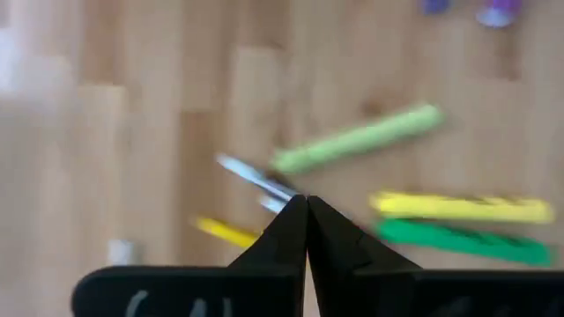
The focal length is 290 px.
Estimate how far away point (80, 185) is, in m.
0.21
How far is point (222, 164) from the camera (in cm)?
21.5
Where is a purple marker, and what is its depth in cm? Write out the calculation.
Position in the image: (500, 13)
Opposite edges: (477, 14), (517, 14)
Apparent span = 517 − 477 = 40 px
Actual span ≈ 2.8 cm
Distance = focal length × actual span ÷ apparent span = 290 × 2.8 ÷ 40 = 20.3 cm
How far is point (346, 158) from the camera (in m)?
0.21
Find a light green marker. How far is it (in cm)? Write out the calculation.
Position in the image: (410, 123)
Opposite edges: (274, 168), (441, 112)
Apparent span = √((441 − 274)² + (168 − 112)²) = 176 px
Actual span ≈ 12.6 cm
Distance = focal length × actual span ÷ apparent span = 290 × 12.6 ÷ 176 = 20.8 cm
